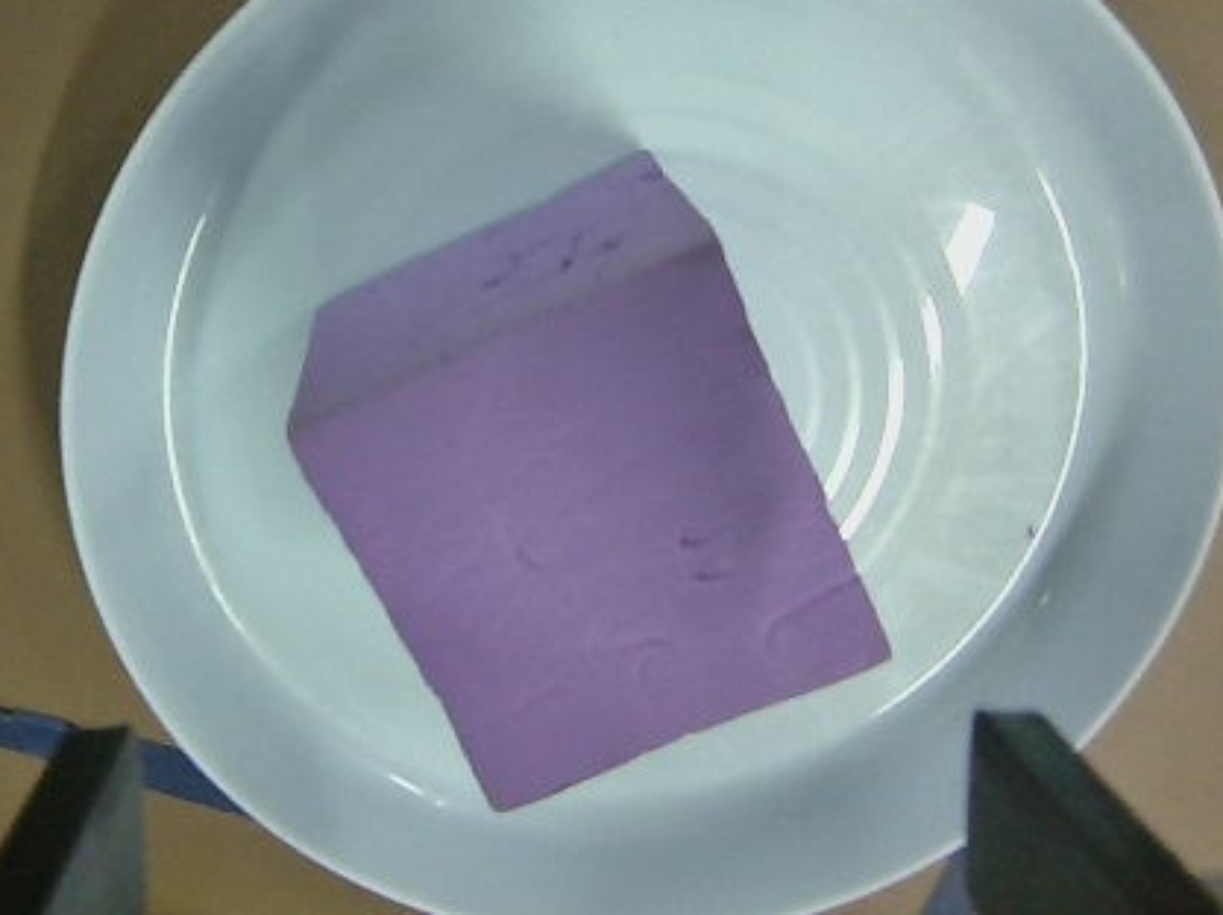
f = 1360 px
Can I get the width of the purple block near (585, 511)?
5.9cm.
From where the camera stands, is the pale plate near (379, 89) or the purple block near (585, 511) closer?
The purple block.
